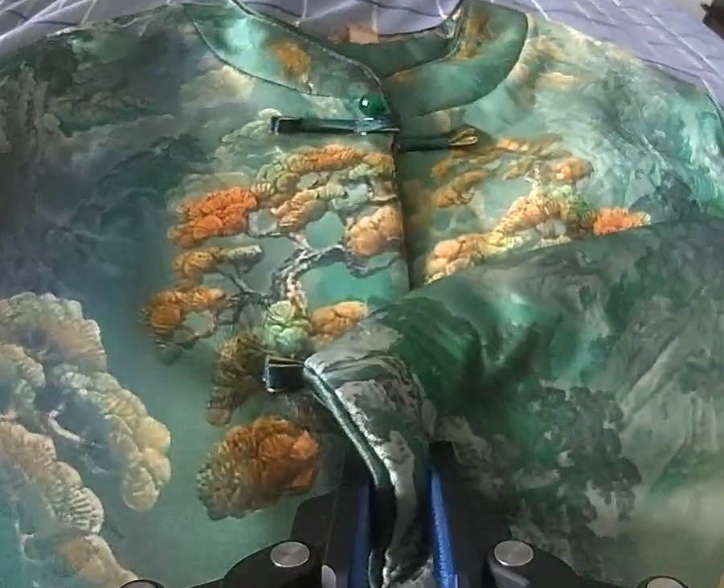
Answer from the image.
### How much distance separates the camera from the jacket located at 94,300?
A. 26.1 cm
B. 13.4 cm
B

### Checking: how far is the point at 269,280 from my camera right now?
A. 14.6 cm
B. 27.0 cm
A

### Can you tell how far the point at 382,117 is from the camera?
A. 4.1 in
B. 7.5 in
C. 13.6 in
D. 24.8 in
B

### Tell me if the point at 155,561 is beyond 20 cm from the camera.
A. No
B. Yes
A

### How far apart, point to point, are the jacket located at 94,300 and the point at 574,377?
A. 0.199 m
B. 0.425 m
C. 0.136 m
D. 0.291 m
C

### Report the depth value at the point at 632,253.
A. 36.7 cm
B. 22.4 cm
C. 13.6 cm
C

